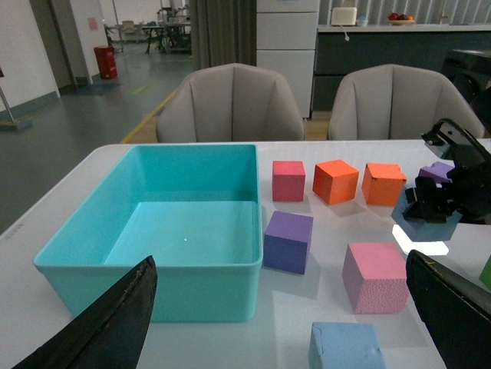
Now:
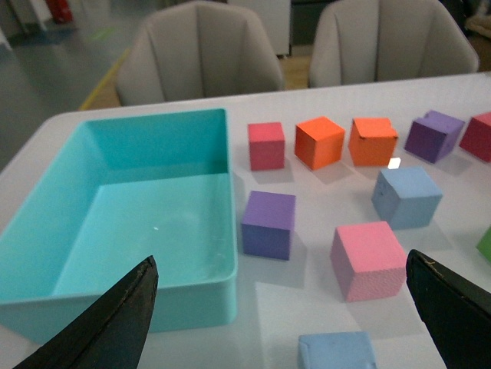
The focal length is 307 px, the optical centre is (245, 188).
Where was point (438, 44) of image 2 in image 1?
[446, 112]
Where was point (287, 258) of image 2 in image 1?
[302, 273]
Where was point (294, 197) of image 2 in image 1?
[312, 218]
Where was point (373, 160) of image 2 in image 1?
[383, 199]
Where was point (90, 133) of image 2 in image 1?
[138, 156]
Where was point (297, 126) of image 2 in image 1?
[316, 165]
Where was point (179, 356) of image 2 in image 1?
[200, 344]
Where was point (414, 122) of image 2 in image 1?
[421, 169]
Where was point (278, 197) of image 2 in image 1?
[297, 217]
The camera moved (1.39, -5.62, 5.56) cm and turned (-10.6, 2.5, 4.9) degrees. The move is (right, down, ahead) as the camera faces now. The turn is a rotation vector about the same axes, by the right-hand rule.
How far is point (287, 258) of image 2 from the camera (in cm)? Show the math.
Match in image 1: (302, 273)
Lens distortion: small
Corrected for the turn = (302, 273) rotated by (10.6, -2.5, -4.9) degrees = (291, 209)
Parallax in y = 209 - 258 = -49 px
Pixels from centre = 209 - 188 = 21 px
Depth = (focal length · move down - pixels from centre · move ahead) / parallax = (307 · (-5.62) - 21 · 5.56) / (-49) = (-1725.34 - 116.76) / (-49) = -1842.1 / (-49) = 37.6 cm
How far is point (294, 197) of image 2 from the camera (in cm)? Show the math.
Match in image 1: (312, 218)
Lens distortion: small
Corrected for the turn = (312, 218) rotated by (10.6, -2.5, -4.9) degrees = (298, 156)
Parallax in y = 156 - 197 = -41 px
Pixels from centre = 156 - 188 = -32 px
Depth = (focal length · move down - pixels from centre · move ahead) / parallax = (307 · (-5.62) - (-32) · 5.56) / (-41) = (-1725.34 - (-177.92)) / (-41) = -1547.42 / (-41) = 37.7 cm
